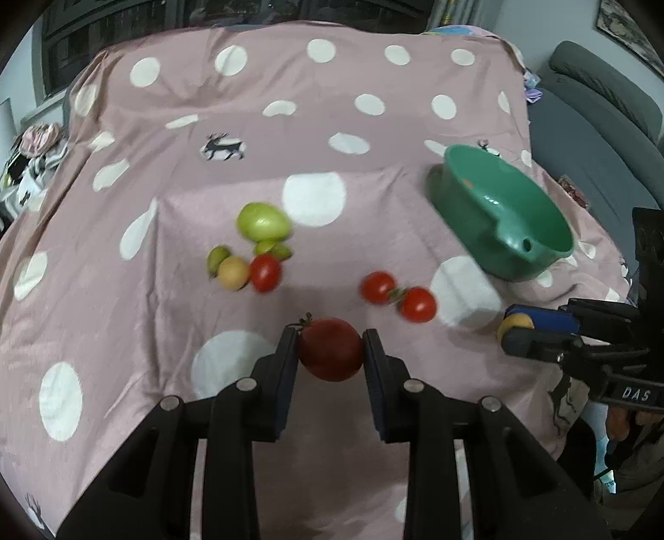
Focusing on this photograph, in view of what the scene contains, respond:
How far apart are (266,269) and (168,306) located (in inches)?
3.24

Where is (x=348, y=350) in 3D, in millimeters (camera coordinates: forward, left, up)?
(106, -7, -34)

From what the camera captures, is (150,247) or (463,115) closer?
(150,247)

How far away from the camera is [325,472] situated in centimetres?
12.6

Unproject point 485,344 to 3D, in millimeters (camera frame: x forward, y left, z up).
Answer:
(183, -128, -62)

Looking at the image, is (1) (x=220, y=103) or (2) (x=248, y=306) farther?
(1) (x=220, y=103)

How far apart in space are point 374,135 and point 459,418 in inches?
18.28

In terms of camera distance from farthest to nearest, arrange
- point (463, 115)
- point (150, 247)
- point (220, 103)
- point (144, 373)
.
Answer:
point (463, 115), point (220, 103), point (150, 247), point (144, 373)

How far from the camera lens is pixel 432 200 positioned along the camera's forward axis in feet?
0.985

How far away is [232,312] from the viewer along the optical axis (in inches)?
7.46

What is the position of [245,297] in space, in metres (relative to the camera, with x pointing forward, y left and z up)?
(0.200, 0.069, -0.022)

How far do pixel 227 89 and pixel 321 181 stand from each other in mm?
371

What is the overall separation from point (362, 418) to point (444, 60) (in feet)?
2.567

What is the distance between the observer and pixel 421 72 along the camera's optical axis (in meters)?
0.486

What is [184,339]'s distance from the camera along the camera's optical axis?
15.9 centimetres

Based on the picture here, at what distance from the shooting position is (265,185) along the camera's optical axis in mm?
248

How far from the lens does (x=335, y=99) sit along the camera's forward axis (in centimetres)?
47.1

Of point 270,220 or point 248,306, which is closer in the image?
point 248,306

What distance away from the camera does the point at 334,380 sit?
10.7 cm

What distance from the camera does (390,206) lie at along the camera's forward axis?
0.889ft

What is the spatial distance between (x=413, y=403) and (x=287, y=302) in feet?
0.486

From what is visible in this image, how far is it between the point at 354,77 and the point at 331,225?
1.478 ft

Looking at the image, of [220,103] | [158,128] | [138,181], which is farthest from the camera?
[220,103]
